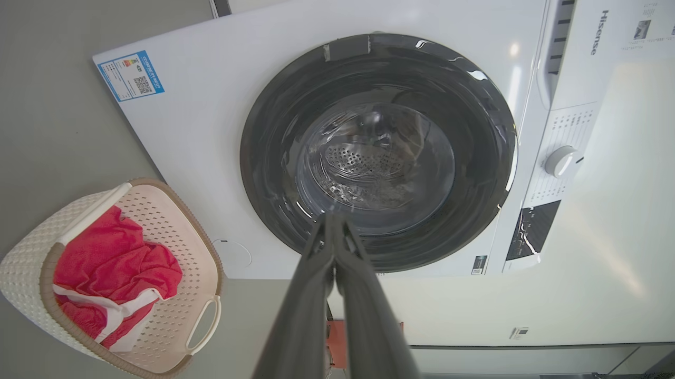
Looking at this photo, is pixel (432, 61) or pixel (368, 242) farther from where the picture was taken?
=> pixel (368, 242)
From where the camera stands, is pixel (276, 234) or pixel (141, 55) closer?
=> pixel (141, 55)
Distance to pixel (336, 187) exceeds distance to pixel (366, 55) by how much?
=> ~20.4 cm
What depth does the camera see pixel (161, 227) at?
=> ~48.6 cm
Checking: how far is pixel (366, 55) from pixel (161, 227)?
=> ~47.7 cm
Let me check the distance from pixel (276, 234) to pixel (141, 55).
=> ~41.5 cm
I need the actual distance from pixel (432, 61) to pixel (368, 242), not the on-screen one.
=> ~39.1 cm
